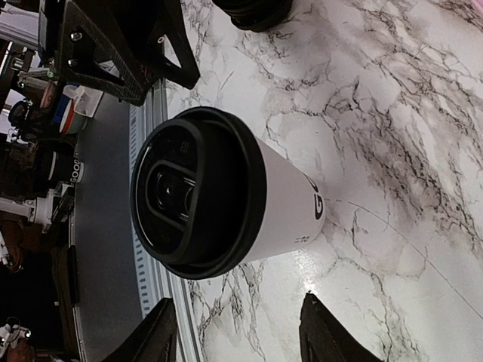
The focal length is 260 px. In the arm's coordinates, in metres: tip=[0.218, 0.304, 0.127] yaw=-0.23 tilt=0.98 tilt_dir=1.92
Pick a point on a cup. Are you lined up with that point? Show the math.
Cup: at (220, 203)
Where the gripper would land if lowered vertically: (333, 282)
Gap right in the picture ≈ -0.002 m
Gap up in the picture ≈ 0.043 m
Picture right, in the arm's axes = (cos(yaw), sin(yaw)) = (cos(-0.23), sin(-0.23)) = (0.974, -0.228)
Picture up, in the arm's axes = (-sin(yaw), cos(yaw)) = (0.228, 0.974)
Move = gap right · picture right + gap up · picture up = -0.002 · (0.974, -0.228) + 0.043 · (0.228, 0.974) = (0.008, 0.042) m
Goal = tip + move = (0.218, 0.304) + (0.008, 0.042) = (0.226, 0.346) m
Distance to move = √(0.008² + 0.042²) = 0.043 m
Lined up (within 0.02 m)? 0.043 ≥ 0.02, so no
